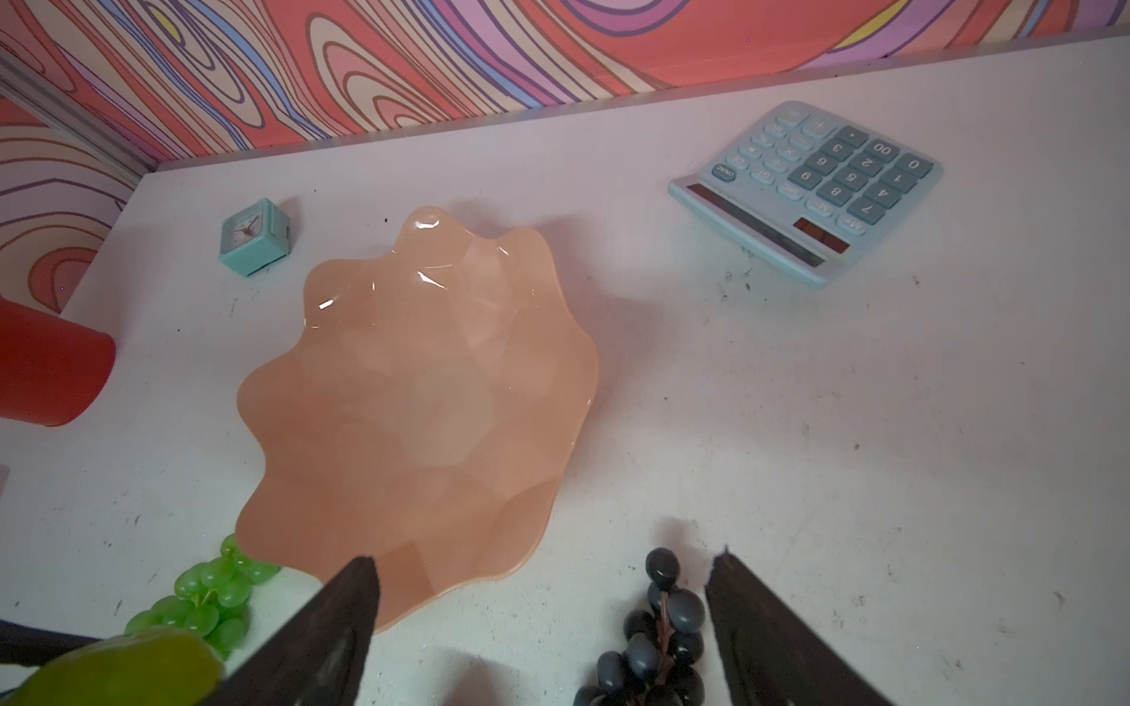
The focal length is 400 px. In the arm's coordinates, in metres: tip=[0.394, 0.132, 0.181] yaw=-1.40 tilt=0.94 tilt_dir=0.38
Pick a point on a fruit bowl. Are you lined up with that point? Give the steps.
Fruit bowl: at (414, 418)
Going straight down, the gripper lands at: (614, 560)
Gap right in the picture ≈ -0.146 m
Gap up in the picture ≈ 0.093 m
Picture right, in the arm's axes = (cos(yaw), sin(yaw)) = (cos(-1.40), sin(-1.40)) = (0.170, -0.985)
Picture up, in the arm's axes = (-sin(yaw), cos(yaw)) = (0.985, 0.170)
Move = gap right * picture right + gap up * picture up = -0.146 * (0.170, -0.985) + 0.093 * (0.985, 0.170) = (0.067, 0.160) m
Target = tip + move = (0.394, 0.132) + (0.067, 0.160) = (0.461, 0.292) m
Distance to move = sqrt(0.067^2 + 0.160^2) = 0.173 m
Lined up (within 0.02 m)? 0.173 >= 0.02, so no
